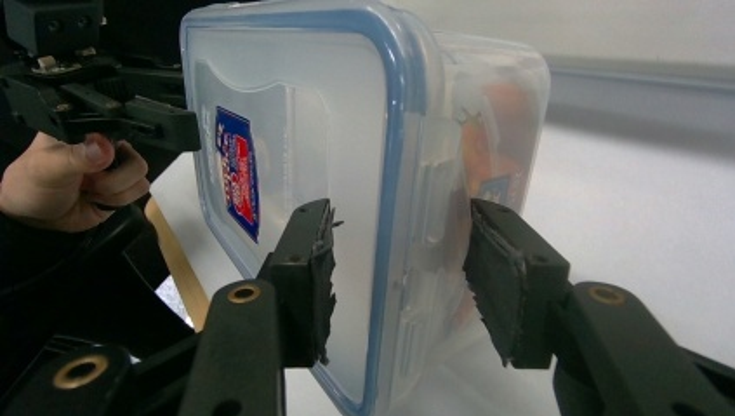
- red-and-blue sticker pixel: (237,171)
